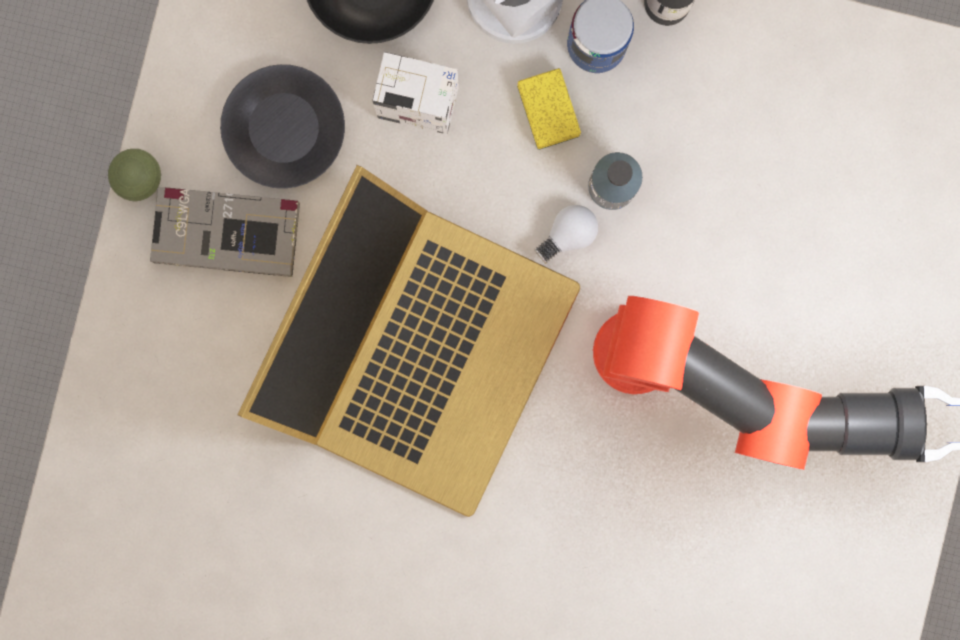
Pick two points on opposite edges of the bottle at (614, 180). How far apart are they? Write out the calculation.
Physical size ≈ 5.9 cm
Edges: (593, 170), (636, 191)
Size in pixels = √((636 − 593)² + (191 − 170)²) = 48 px
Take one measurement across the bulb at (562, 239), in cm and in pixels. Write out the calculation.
Physical size ≈ 8.8 cm
Edges: (542, 260), (591, 211)
Size in pixels = √((591 − 542)² + (260 − 211)²) = 69 px
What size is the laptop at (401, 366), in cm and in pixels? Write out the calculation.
Physical size ≈ 32.8 cm
Edges: (355, 463), (467, 230)
Size in pixels = √((467 − 355)² + (463 − 230)²) = 259 px
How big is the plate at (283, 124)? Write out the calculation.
Physical size ≈ 15.6 cm
Edges: (227, 153), (337, 98)
Size in pixels = √((337 − 227)² + (153 − 98)²) = 123 px
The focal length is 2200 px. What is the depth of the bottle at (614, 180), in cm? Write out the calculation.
Depth = focal length × physical size / size in pixels = 2200 × 5.9 / 48 = 270.4 cm
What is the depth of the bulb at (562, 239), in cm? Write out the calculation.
Depth = focal length × physical size / size in pixels = 2200 × 8.8 / 69 = 280.6 cm
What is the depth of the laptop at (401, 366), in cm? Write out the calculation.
Depth = focal length × physical size / size in pixels = 2200 × 32.8 / 259 = 278.6 cm
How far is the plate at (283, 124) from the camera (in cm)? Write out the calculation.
Depth = focal length × physical size / size in pixels = 2200 × 15.6 / 123 = 279.0 cm
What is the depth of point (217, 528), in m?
2.790
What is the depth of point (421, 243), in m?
2.795
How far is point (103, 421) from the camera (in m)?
2.796
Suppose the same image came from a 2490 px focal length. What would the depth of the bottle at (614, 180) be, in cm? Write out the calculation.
Depth = focal length × physical size / size in pixels = 2490 × 5.9 / 48 = 306.1 cm
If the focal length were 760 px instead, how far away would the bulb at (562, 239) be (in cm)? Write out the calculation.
Depth = focal length × physical size / size in pixels = 760 × 8.8 / 69 = 96.9 cm
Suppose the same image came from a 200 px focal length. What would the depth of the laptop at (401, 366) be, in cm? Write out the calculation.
Depth = focal length × physical size / size in pixels = 200 × 32.8 / 259 = 25.3 cm
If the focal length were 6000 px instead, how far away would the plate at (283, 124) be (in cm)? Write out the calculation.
Depth = focal length × physical size / size in pixels = 6000 × 15.6 / 123 = 761.0 cm
